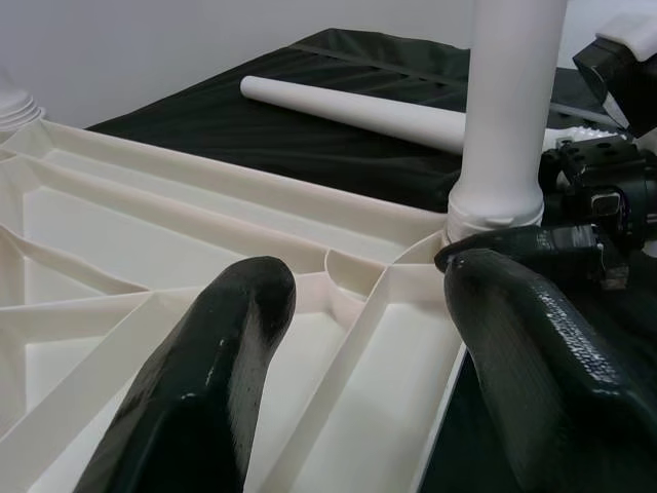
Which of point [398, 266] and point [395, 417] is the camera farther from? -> point [398, 266]
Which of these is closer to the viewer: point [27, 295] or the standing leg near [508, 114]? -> standing leg near [508, 114]
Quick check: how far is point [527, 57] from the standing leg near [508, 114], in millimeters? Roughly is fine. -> 25
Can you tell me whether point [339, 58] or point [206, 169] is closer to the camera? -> point [206, 169]
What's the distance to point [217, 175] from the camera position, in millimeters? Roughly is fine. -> 323
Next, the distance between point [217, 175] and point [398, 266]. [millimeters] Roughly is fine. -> 173
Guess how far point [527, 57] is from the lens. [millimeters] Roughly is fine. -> 178
